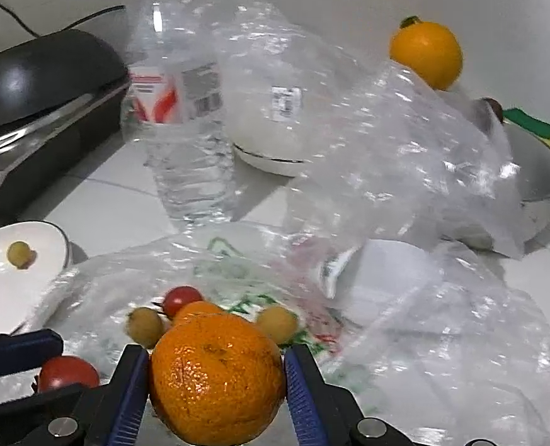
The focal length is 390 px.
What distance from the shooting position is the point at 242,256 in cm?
27.5

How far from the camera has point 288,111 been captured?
37.3cm

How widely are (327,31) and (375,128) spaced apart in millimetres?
389

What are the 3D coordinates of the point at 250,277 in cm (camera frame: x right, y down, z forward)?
(-1.7, 3.8, 27.3)

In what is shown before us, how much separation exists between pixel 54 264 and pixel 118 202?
121 millimetres

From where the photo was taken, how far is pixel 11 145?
15.24 inches

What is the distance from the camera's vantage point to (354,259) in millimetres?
228

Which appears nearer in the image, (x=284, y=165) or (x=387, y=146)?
(x=387, y=146)

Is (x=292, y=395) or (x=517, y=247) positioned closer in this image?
(x=292, y=395)

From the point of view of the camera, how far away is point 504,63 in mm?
468

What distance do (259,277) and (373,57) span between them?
42.4cm

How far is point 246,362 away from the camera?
106 mm

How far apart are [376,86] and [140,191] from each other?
0.289 metres

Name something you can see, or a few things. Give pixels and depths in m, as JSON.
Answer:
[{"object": "tangerine", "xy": [217, 386], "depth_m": 0.099}]

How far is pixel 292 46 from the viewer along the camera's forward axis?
346 millimetres

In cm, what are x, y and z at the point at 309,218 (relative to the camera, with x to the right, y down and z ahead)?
(2.3, -0.3, 26.4)

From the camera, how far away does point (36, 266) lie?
31.0cm

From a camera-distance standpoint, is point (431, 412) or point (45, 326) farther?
point (45, 326)
